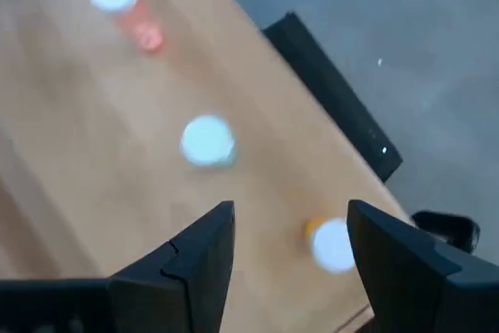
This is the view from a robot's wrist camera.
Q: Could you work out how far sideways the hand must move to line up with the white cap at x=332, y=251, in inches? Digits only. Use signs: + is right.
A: +1
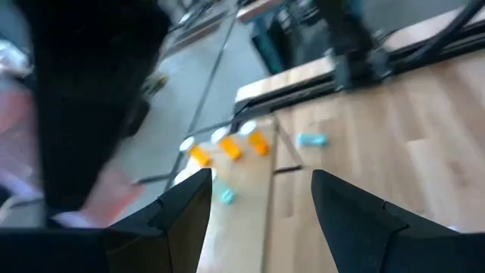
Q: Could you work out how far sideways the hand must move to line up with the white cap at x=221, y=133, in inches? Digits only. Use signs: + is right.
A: -2
